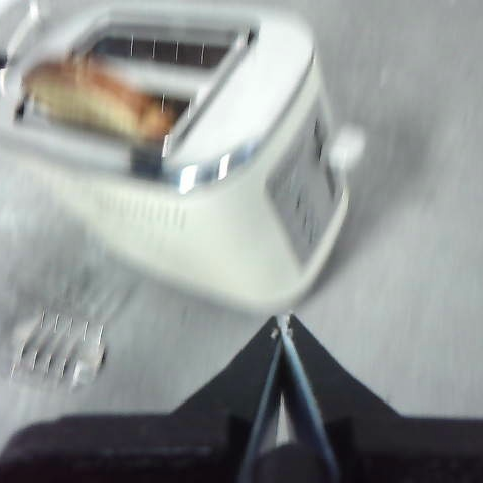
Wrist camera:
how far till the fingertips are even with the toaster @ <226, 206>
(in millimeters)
156mm
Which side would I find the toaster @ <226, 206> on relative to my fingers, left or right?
left
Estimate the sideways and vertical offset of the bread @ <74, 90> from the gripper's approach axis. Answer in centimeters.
left by 13.8cm, up by 5.6cm
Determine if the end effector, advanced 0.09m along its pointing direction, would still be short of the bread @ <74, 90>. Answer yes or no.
yes
